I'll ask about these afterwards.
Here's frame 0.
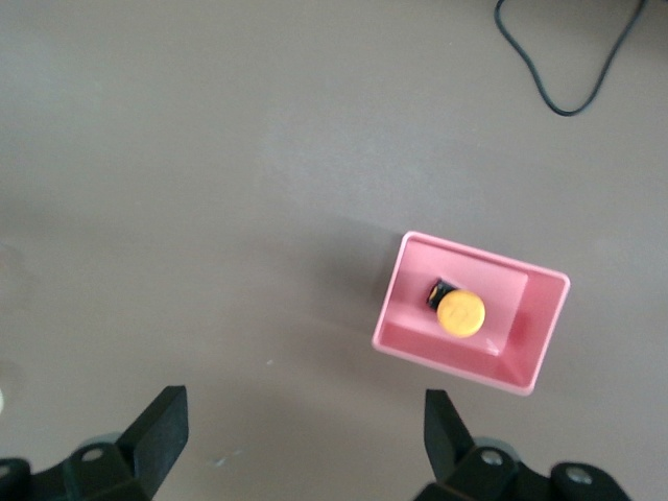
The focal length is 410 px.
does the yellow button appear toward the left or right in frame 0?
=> right
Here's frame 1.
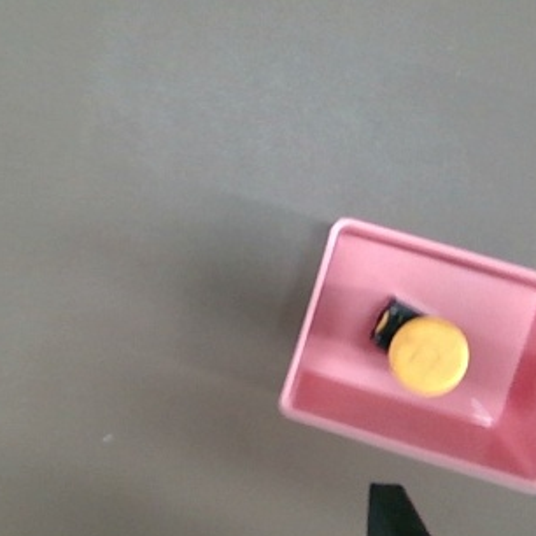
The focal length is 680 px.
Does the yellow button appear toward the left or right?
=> right
